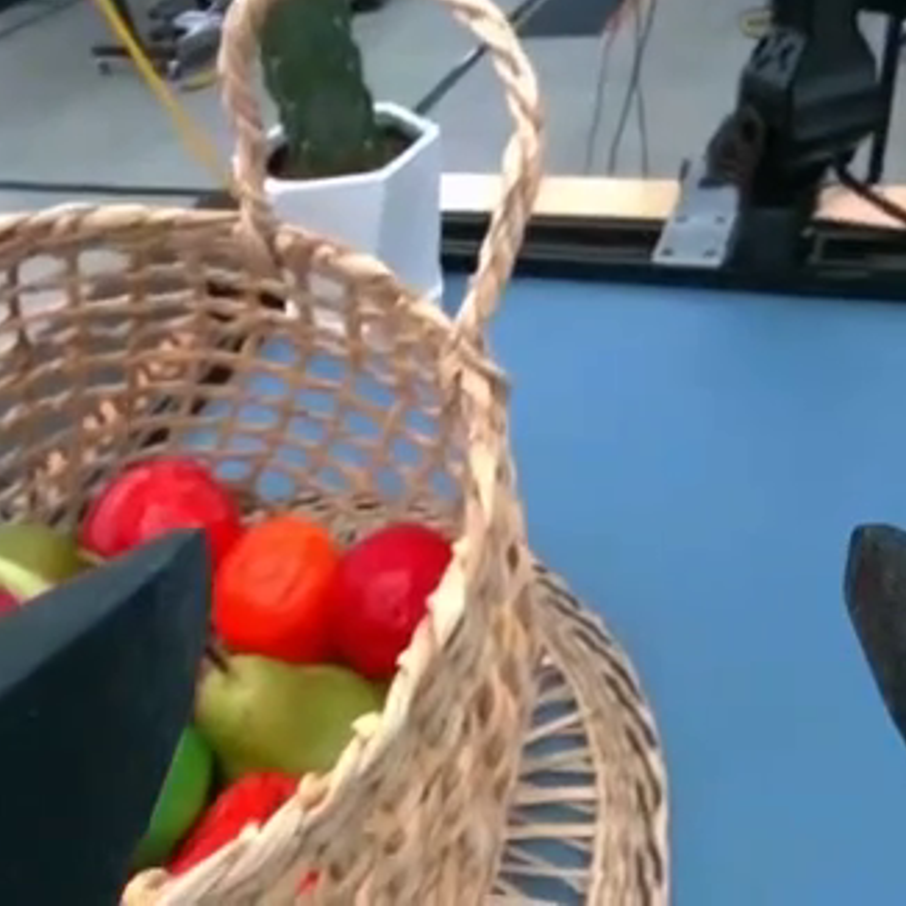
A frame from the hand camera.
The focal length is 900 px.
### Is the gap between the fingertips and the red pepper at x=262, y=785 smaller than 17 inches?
yes

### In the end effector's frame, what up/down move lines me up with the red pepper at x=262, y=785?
6.5 inches down

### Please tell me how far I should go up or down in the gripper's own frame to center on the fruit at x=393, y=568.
5.0 inches down

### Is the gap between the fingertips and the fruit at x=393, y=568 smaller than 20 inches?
yes

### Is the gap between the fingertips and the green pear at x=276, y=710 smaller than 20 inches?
yes

